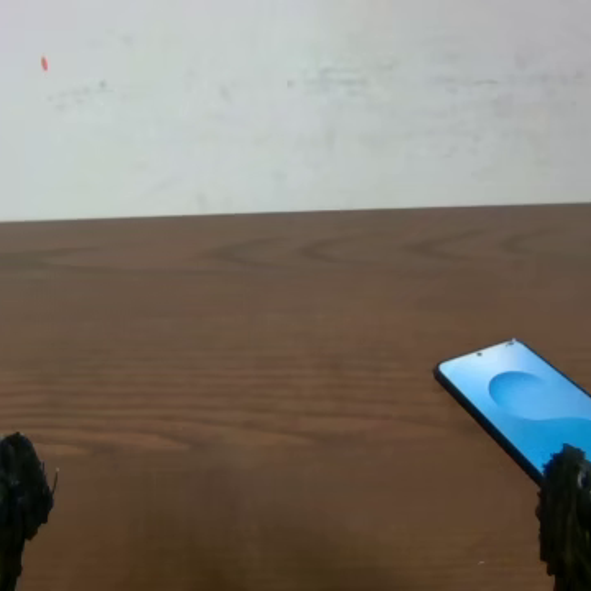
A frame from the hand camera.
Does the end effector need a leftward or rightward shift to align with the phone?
Right.
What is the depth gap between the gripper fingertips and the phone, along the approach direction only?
Approx. 20.0 cm.
